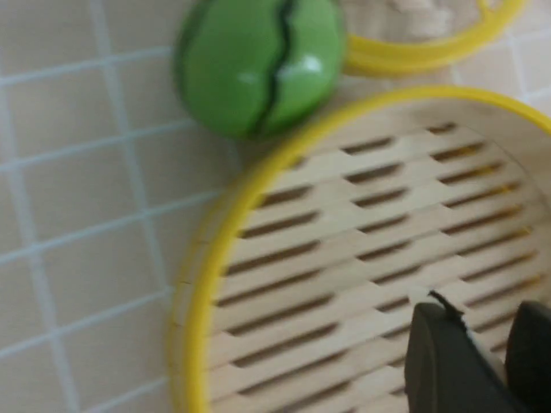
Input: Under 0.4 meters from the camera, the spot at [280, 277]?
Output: Yes.
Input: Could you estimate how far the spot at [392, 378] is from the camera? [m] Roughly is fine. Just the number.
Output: 0.25
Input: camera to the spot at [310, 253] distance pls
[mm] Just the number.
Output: 252
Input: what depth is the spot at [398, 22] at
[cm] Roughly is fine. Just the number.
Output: 27
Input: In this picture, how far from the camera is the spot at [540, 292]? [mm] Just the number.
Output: 289
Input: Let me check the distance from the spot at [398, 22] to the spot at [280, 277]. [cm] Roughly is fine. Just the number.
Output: 14
